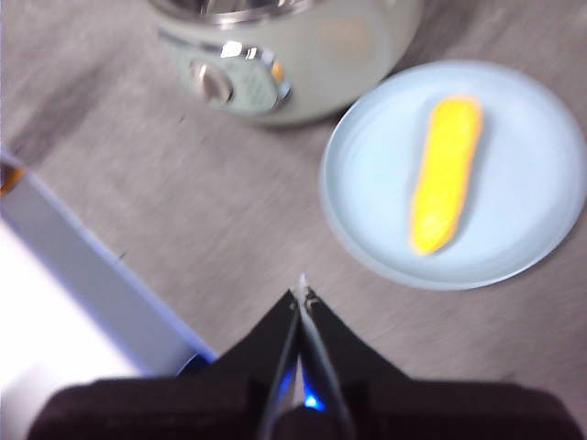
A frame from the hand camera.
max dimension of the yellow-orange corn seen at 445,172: 13.1cm
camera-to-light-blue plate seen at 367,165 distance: 37.4cm
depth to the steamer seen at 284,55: 31.2cm
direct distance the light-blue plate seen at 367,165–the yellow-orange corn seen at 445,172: 7.5cm
